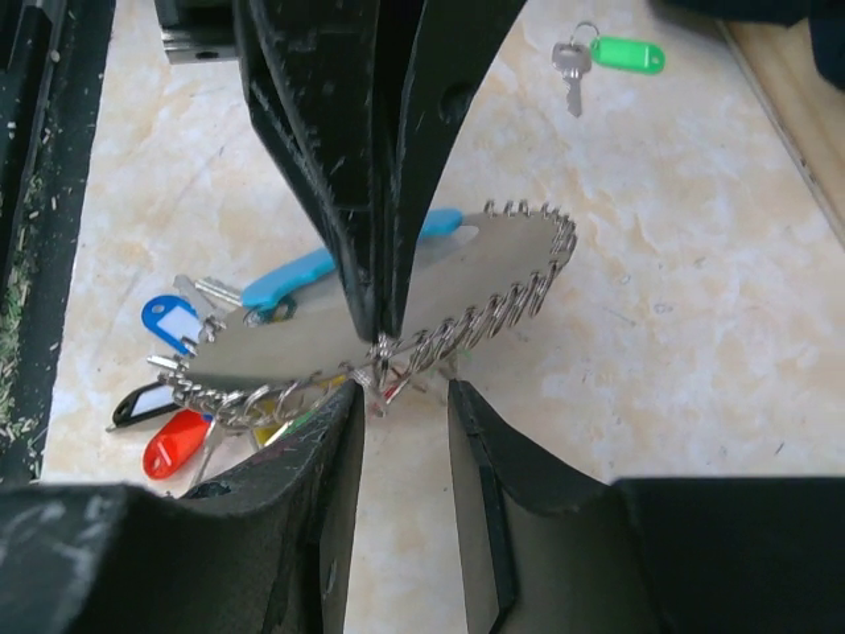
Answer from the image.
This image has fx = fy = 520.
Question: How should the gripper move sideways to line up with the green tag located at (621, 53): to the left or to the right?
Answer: right

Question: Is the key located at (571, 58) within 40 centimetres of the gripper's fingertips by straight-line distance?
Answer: yes

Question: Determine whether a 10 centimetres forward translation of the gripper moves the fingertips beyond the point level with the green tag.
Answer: no

